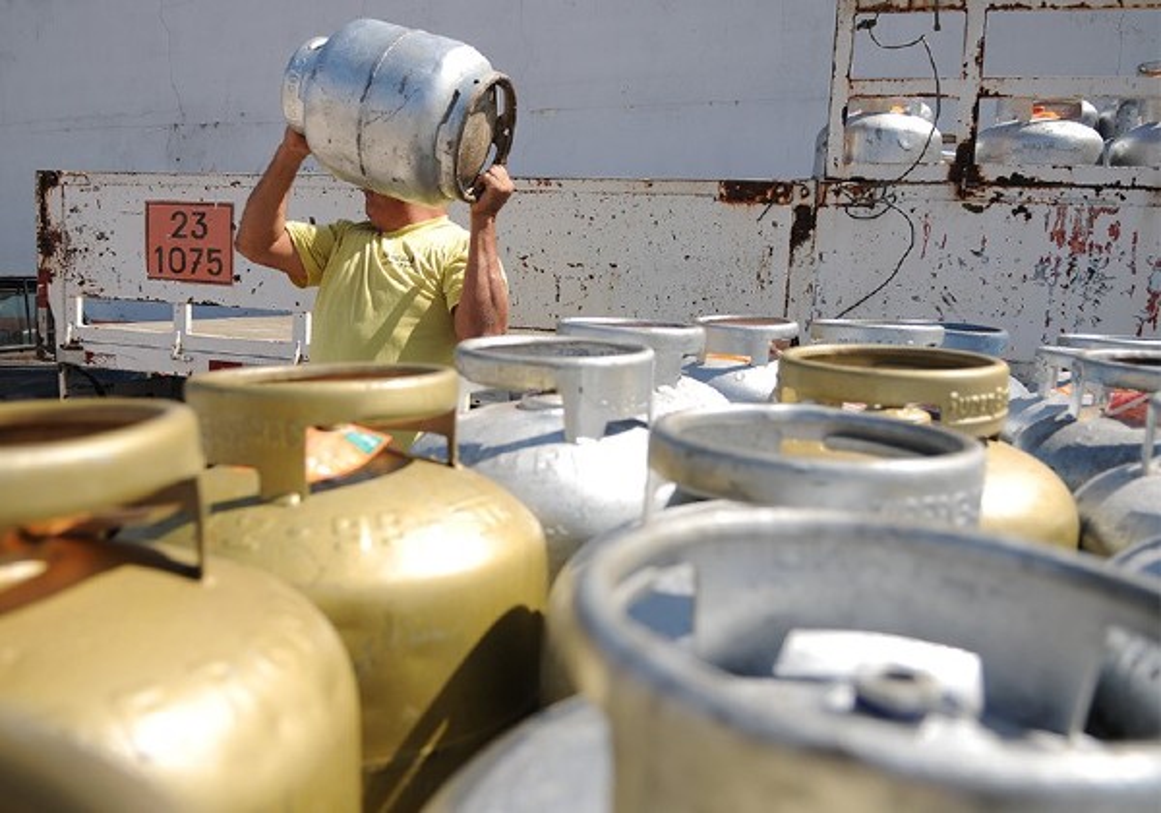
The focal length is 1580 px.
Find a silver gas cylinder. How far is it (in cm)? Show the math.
Position in the image: (792, 479)
Endpoints: (560, 575), (982, 444)
Span in the image = √((982 - 560)² + (575 - 444)²) = 442 px
Real span ≈ 35.4 cm
Depth = focal length · real span / span in the image = 1580 · 35.4 / 442 = 126.5 cm
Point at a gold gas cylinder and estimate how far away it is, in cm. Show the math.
Position in the image: (954, 407)
Endpoints: (811, 345), (1078, 519)
Span in the image = √((1078 - 811)² + (519 - 345)²) = 319 px
Real span ≈ 29.8 cm
Depth = focal length · real span / span in the image = 1580 · 29.8 / 319 = 147.6 cm
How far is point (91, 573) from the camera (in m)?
1.203
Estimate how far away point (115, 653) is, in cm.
116.3
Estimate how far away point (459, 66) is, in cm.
176.1
